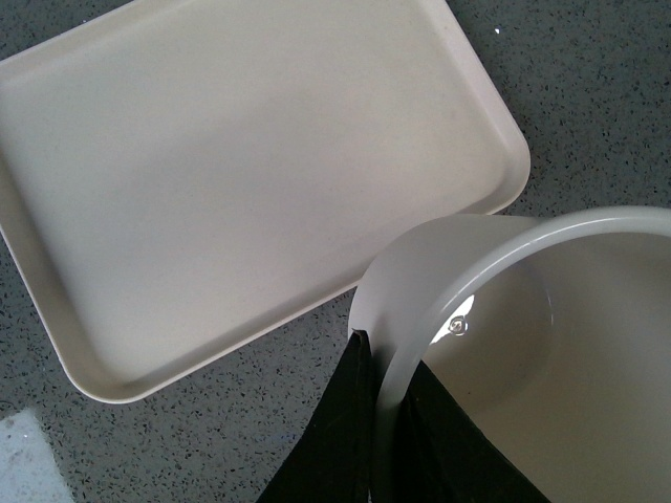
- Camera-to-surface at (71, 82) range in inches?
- 10.2 inches
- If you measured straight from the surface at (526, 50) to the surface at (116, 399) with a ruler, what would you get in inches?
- 12.8 inches
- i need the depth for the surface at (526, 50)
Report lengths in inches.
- 10.7 inches
